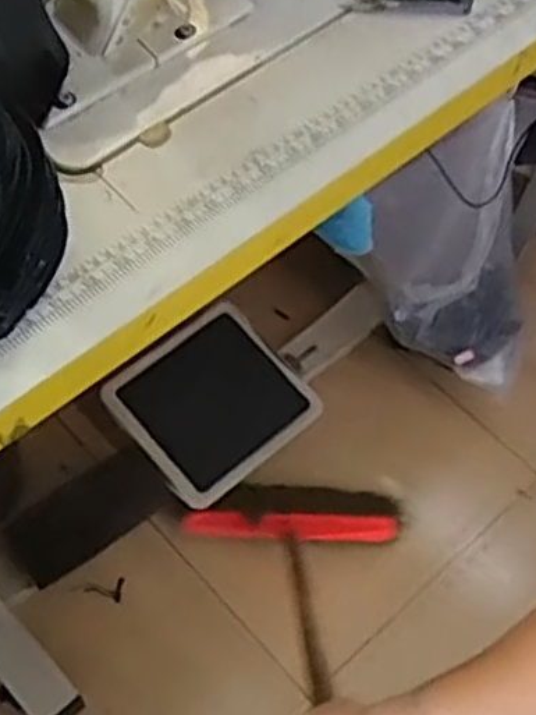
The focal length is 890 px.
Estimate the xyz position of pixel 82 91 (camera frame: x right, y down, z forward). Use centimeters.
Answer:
(-12.9, -18.5, 62.0)

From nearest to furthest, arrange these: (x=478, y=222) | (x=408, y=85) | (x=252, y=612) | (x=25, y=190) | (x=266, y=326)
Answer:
1. (x=25, y=190)
2. (x=408, y=85)
3. (x=478, y=222)
4. (x=252, y=612)
5. (x=266, y=326)

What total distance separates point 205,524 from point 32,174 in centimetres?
73.3

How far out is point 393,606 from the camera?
1.180 metres

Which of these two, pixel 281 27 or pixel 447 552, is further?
pixel 447 552

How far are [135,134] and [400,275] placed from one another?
0.671 metres

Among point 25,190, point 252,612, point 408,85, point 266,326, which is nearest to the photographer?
point 25,190

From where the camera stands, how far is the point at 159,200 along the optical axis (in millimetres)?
598

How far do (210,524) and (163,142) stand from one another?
66.9 centimetres

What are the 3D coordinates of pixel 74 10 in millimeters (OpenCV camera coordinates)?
(-135, -241, 623)

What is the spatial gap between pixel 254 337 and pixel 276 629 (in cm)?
41.0

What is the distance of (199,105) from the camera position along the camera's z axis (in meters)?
0.641

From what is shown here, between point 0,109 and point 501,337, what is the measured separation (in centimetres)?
85.5

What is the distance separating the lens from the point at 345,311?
138.4 centimetres

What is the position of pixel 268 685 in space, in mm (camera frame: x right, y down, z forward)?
(0, 414, 1105)

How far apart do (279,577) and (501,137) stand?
62.3 cm

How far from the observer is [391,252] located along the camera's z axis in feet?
4.008

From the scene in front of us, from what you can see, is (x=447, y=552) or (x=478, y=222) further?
(x=447, y=552)

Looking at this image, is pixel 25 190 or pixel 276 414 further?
pixel 276 414

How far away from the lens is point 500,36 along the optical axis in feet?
2.231

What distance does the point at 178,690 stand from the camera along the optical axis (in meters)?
1.103

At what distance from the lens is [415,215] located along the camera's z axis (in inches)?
45.16

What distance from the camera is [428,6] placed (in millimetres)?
708
